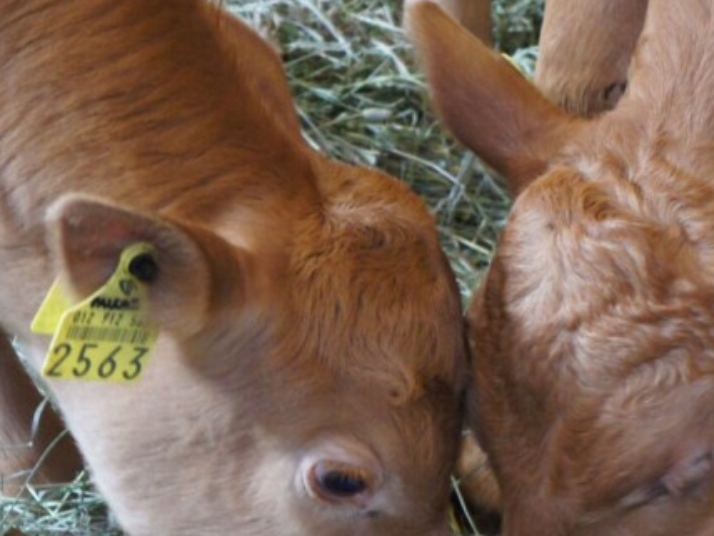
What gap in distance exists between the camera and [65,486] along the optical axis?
4419 millimetres

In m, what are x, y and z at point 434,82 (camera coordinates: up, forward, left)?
(0.34, 3.93, -0.14)

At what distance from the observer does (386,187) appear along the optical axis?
3.77m

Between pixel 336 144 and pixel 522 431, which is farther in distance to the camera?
pixel 336 144

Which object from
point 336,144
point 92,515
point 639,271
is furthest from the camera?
point 336,144

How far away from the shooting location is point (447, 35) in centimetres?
393

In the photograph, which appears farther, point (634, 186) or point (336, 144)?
point (336, 144)

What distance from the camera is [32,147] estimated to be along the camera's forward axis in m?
3.75

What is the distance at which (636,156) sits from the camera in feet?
12.2

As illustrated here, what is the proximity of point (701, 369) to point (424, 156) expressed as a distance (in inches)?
82.6

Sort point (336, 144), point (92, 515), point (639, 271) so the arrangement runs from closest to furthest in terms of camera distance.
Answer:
point (639, 271)
point (92, 515)
point (336, 144)

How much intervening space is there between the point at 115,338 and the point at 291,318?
1.07 ft

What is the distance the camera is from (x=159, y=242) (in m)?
3.27

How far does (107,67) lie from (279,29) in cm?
214

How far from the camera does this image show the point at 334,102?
18.6 ft

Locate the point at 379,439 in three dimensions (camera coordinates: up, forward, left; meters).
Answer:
(-0.29, 3.59, -0.04)

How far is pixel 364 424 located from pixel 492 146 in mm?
645

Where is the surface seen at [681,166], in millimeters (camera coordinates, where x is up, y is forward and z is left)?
(178, 3674, -567)

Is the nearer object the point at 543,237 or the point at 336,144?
the point at 543,237

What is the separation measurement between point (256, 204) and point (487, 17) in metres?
2.36

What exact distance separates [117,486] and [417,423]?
1.89 ft

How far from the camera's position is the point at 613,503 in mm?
3627

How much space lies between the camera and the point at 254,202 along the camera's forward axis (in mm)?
3656
